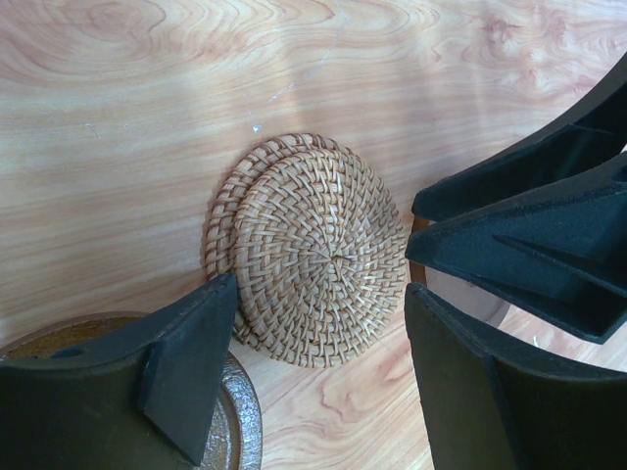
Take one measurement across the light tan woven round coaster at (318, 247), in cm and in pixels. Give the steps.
Actual size ≈ 9.7 cm
Opposite edges: (318, 150), (318, 366)
Apparent size = 366 - 150 = 216 px
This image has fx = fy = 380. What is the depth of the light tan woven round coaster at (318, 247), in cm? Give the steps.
Distance = focal length * actual size / apparent size = 380 * 9.7 / 216 = 17.1 cm
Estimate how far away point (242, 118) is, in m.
0.164
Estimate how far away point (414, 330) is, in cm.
13.0
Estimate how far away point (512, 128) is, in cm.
30.3
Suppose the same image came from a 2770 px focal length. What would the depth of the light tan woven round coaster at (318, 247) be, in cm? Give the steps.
Distance = focal length * actual size / apparent size = 2770 * 9.7 / 216 = 124.4 cm
